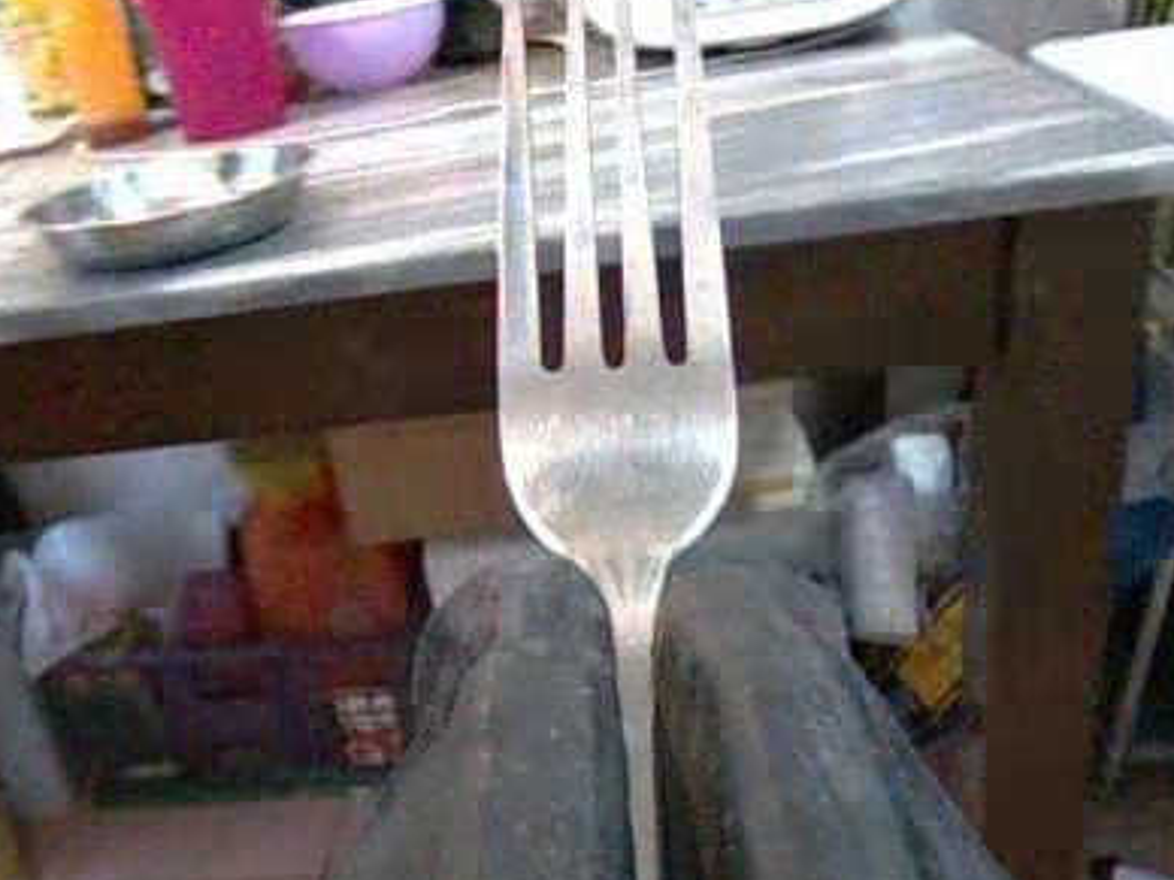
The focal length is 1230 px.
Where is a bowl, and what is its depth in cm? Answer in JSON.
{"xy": [370, 43], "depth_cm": 96.0}
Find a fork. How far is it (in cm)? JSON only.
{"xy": [618, 455], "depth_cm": 11.5}
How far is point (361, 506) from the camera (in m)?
1.16
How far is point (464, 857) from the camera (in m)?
0.06
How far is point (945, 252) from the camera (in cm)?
56.7
